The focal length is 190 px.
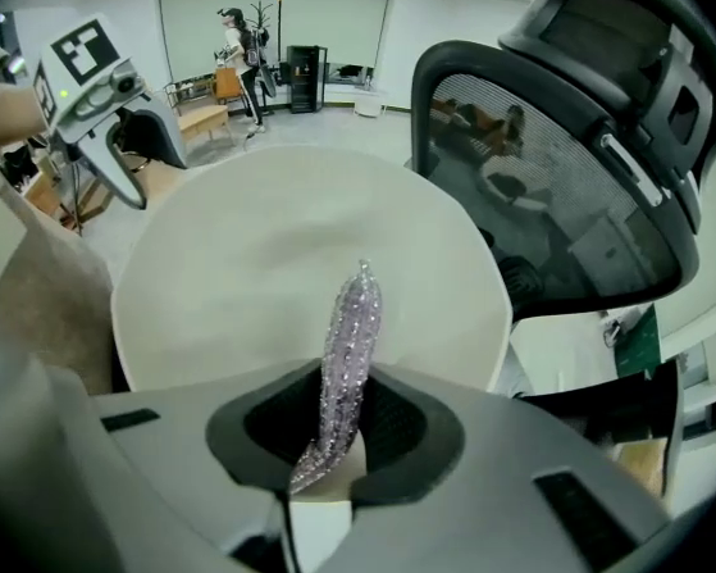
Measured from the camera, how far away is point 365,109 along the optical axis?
96.97 inches

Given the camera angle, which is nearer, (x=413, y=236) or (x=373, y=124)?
(x=413, y=236)

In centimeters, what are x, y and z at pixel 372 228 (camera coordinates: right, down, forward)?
(1.8, -6.9, 22.6)

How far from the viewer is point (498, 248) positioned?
33.1 cm

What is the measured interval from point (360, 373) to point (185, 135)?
232.0 centimetres

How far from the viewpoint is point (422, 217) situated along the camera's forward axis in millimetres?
203

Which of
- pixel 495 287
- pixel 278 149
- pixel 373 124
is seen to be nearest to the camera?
pixel 495 287

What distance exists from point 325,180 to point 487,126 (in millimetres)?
220

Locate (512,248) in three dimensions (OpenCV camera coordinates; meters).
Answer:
(0.294, -0.065, 0.310)

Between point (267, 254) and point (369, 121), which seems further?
point (369, 121)

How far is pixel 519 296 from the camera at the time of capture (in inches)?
15.82

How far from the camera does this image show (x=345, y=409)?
0.263 ft

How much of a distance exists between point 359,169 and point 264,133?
2670 millimetres

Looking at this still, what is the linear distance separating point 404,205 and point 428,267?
78 mm

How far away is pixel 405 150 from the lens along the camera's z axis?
209.1cm

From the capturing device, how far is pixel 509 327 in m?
0.128

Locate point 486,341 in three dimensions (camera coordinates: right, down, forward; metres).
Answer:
(0.096, 0.043, 0.132)

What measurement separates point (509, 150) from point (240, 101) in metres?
3.687

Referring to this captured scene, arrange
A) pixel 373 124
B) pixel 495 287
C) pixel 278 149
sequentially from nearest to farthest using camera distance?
pixel 495 287 < pixel 278 149 < pixel 373 124

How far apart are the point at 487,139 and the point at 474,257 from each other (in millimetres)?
173

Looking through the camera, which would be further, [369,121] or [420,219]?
[369,121]

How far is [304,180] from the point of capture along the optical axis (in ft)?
0.673

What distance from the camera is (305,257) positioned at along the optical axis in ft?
0.710
